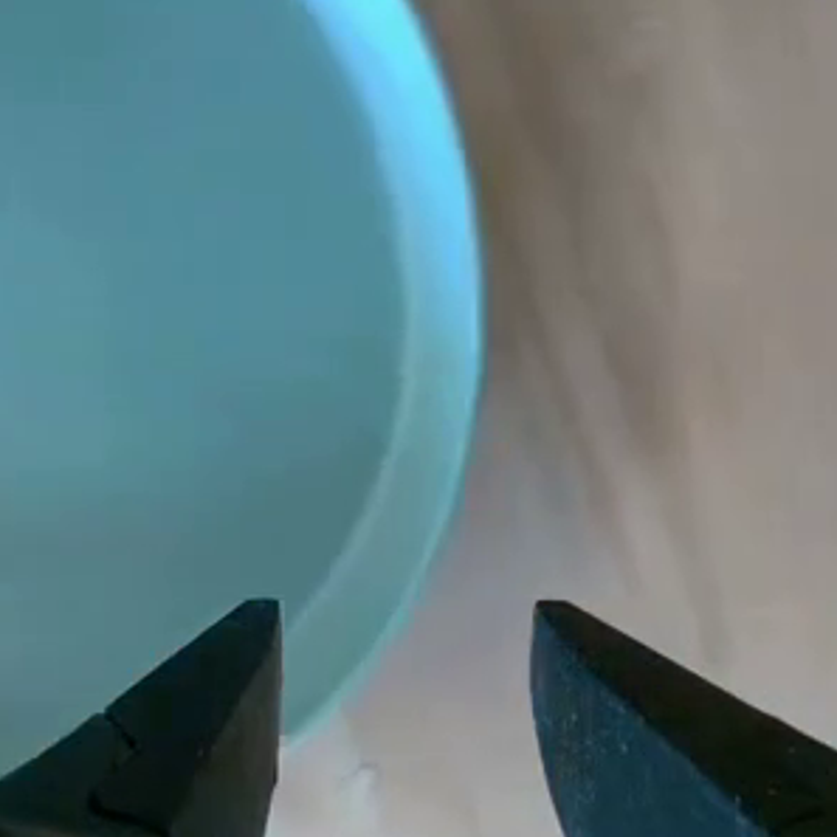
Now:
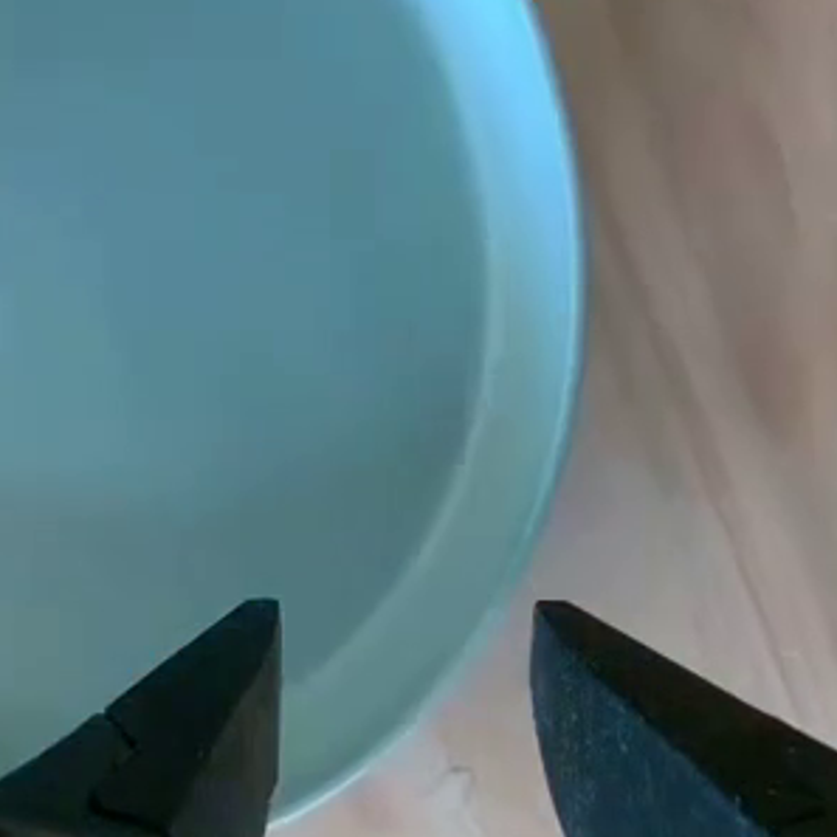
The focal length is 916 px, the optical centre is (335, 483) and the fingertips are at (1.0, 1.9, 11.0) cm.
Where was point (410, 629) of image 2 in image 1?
[325, 631]
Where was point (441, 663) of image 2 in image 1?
[349, 661]
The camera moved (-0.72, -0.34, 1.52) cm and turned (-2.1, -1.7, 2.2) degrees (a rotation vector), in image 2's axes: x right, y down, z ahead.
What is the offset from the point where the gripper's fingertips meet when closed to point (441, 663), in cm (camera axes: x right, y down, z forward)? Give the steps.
Same point in image 1: (349, 661)
Lens distortion: small
Corrected for the turn = (349, 661) rotated by (2.1, 1.7, -2.2) degrees = (382, 625)
Parallax in x = 382 − 441 = -59 px
Pixels from centre = 382 − 335 = 47 px
Depth = (focal length × move right − pixels from centre × move ahead) ÷ parallax = (916 × (-0.72) − 47 × 1.52) ÷ (-59) = (-659.52 − 71.44) ÷ (-59) = -730.96 ÷ (-59) = 12.4 cm
Right of the camera = (x − centre x) × depth ÷ focal length = (441 − 335) × 12.4 ÷ 916 = 1.4 cm
Down from the camera = (y − centre y) × depth ÷ focal length = (663 − 483) × 12.4 ÷ 916 = 2.4 cm
Offset = (right, down, depth) − fingertips = (1.4, 2.4, 12.4) − (1.0, 1.9, 11.0) = (0.4, 0.5, 1.4) cm
Would the fingertips close on that exact spot? maybe
